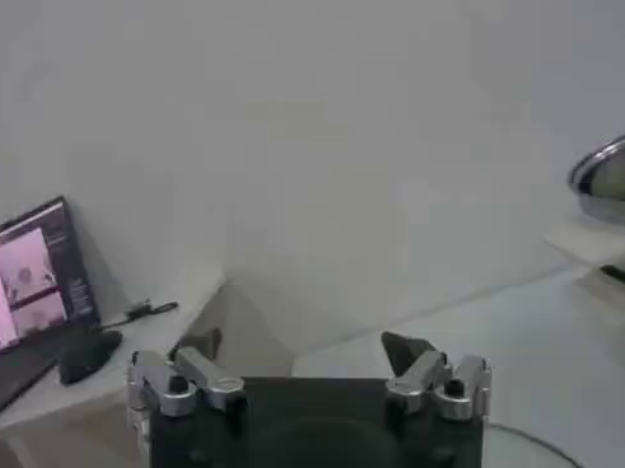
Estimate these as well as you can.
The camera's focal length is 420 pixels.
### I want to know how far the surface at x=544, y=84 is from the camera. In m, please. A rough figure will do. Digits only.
0.64

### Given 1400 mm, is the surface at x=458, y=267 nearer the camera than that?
yes

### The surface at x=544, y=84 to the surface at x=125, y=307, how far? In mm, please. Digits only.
832

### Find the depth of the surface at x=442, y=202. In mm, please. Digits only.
704

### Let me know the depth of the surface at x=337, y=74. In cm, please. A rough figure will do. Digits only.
67

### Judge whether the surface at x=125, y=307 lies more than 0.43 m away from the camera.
yes

